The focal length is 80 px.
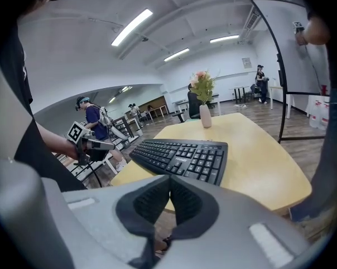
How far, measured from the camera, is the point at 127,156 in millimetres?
2270

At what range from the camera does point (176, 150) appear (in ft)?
0.95

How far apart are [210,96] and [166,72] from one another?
18.219 ft

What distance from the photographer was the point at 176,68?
421.9 cm

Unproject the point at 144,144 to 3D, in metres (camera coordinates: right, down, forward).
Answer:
(-0.133, 0.055, 0.449)

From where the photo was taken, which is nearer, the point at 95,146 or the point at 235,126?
the point at 95,146

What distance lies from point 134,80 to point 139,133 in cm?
256.3

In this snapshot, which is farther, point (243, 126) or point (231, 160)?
point (243, 126)

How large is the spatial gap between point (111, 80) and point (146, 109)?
3.52 metres

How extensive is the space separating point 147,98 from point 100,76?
3.57m

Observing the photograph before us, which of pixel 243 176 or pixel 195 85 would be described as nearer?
pixel 243 176

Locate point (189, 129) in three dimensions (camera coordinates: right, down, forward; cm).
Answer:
(13.6, -3.2, 52.1)

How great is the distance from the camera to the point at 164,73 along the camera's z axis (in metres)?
4.64

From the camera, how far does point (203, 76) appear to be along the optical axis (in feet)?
1.13

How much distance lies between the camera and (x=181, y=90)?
4.89 meters

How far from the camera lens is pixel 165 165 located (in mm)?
257

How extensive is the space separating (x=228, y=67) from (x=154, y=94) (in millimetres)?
4735

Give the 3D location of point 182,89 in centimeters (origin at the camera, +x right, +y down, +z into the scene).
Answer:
(87.7, -281.4, 481.9)

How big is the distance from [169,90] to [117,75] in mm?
3233

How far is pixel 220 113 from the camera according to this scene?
7.029ft

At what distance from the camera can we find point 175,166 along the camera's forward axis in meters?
0.23

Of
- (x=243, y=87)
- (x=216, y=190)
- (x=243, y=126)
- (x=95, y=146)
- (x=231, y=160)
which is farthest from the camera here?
(x=243, y=87)

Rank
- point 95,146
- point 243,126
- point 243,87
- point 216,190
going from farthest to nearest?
point 243,87 > point 243,126 > point 95,146 > point 216,190
